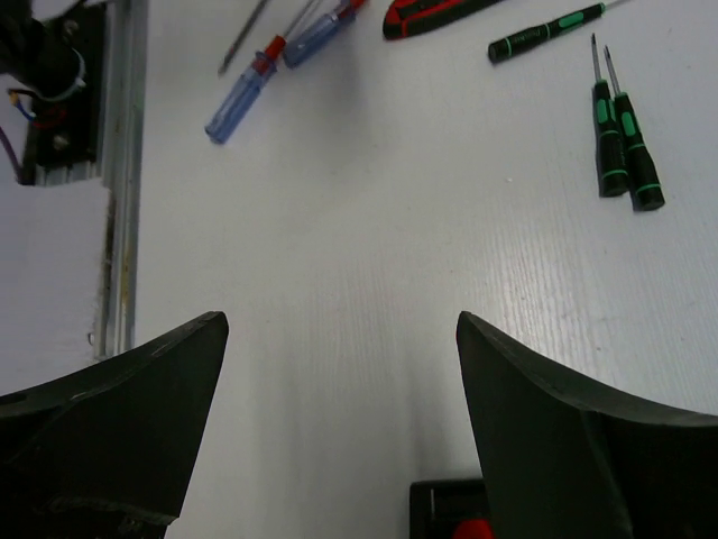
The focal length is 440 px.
Quick one: the surface at 499,358 nearer the lens than the surface at 521,273? True or false?
True.
Of the surface at 518,23 and the surface at 583,428, which is a longer way from the camera?
Between the surface at 518,23 and the surface at 583,428, the greater distance from the camera belongs to the surface at 518,23.
Which of the surface at 358,420 and the surface at 625,502 is the camera farther from?
When the surface at 358,420 and the surface at 625,502 are compared by camera distance, the farther is the surface at 358,420.
The surface at 94,108 closer than 30 cm to the lens? True or false?
False.
The surface at 358,420 is how far from the surface at 521,273 (centimeters)? Round it.
The segment joining the surface at 521,273 and the surface at 358,420 has a length of 17 cm.
How far is the surface at 518,23 away from the surface at 625,502 (centimeters)? Round it.
In the real scene, the surface at 518,23 and the surface at 625,502 are separated by 43 cm, point to point.
